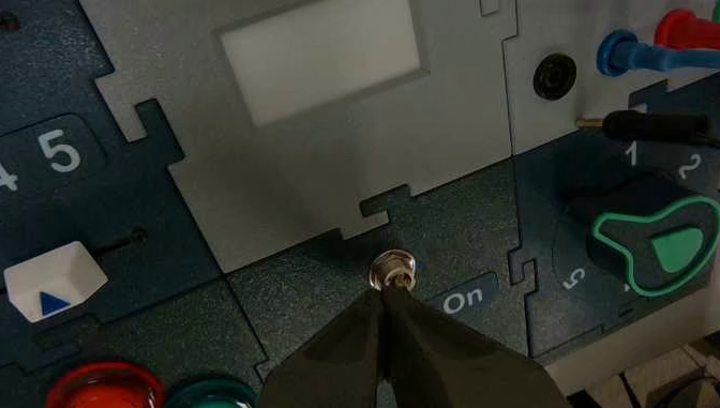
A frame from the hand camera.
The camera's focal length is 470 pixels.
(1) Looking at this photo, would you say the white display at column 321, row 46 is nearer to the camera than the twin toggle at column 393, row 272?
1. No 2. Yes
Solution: 2
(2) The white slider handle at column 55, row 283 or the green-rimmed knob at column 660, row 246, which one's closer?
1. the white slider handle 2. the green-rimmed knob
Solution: 1
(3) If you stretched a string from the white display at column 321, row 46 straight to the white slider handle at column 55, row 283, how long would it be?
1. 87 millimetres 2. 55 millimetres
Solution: 1
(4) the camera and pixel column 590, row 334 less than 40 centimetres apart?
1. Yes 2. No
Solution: 1
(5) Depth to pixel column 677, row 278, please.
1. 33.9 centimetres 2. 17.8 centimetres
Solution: 2
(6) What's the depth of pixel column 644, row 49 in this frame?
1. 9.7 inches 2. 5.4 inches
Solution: 2
